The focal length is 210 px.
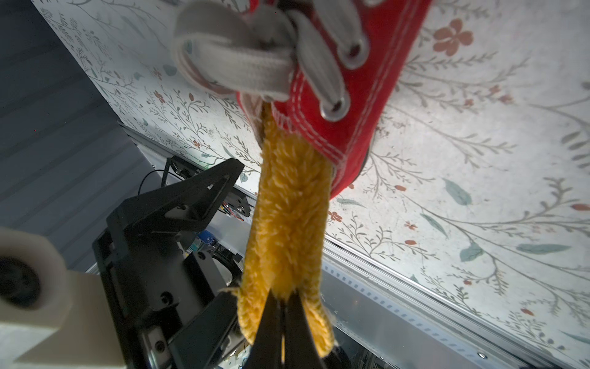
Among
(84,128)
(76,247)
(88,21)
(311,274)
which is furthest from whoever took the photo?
(76,247)

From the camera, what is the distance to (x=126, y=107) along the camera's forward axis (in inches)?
15.78

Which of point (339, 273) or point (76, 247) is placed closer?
point (339, 273)

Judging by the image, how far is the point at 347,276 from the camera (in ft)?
1.15

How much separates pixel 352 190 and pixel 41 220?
65.0 cm

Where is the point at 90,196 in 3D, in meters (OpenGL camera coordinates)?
(-0.483, -0.035, -0.512)

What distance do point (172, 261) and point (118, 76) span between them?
1.077 feet

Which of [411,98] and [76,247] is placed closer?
[411,98]

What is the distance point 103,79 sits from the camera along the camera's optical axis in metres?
0.37

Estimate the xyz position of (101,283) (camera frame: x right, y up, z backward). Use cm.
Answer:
(-10.2, -5.3, -11.5)

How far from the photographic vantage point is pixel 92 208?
526mm

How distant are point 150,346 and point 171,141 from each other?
0.35 metres

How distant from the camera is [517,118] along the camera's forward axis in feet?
0.33

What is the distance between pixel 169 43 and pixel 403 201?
0.26m

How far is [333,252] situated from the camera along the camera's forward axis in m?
0.33

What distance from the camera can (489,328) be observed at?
0.23m

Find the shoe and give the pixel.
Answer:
(360, 80)

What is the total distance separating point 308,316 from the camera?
0.250 ft
